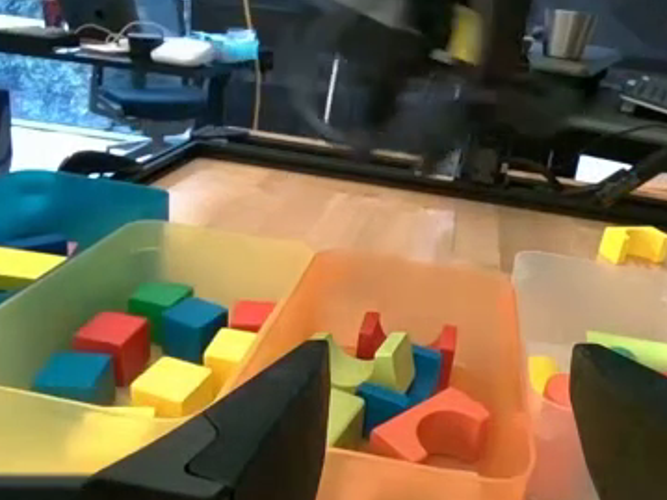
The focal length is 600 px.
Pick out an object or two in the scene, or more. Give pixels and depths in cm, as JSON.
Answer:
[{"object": "bins", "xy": [446, 372], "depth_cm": 36.3}]

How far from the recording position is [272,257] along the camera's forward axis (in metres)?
0.403

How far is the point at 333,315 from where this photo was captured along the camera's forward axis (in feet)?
1.326

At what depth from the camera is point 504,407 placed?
30.4 centimetres

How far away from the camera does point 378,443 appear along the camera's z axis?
0.953ft

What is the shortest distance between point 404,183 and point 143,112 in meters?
2.511

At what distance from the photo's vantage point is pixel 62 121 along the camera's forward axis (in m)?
3.481

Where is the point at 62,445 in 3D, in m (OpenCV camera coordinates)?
(-0.110, 0.080, 0.252)

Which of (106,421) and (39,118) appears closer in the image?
(106,421)

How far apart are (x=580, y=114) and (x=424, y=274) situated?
2.403 ft

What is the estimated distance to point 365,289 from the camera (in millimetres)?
396

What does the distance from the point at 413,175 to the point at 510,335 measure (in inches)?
17.14

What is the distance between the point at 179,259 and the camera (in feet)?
1.374

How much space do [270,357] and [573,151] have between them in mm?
822

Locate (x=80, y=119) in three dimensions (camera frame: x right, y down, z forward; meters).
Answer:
(-1.385, -0.715, 3.455)

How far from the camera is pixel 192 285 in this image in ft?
1.385

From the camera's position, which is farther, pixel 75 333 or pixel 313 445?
pixel 75 333

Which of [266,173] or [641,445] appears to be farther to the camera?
[266,173]
